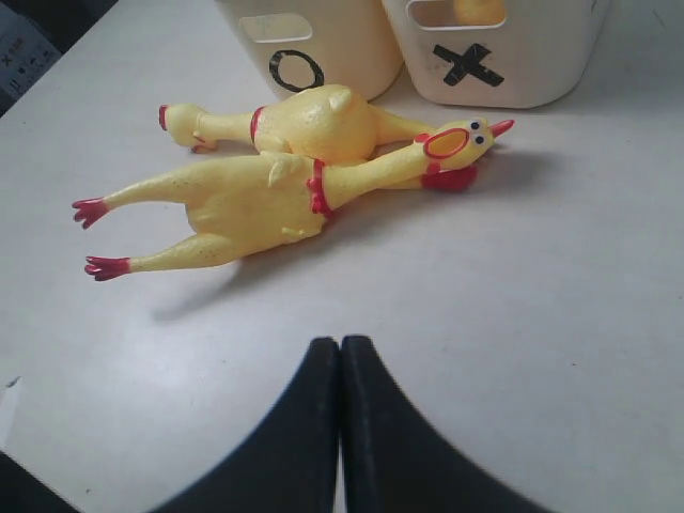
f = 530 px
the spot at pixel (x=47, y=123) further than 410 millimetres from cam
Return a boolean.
True
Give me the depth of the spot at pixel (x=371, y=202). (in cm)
47.4 centimetres or so.
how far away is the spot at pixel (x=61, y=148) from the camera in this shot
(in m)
Maybe 0.747 metres.
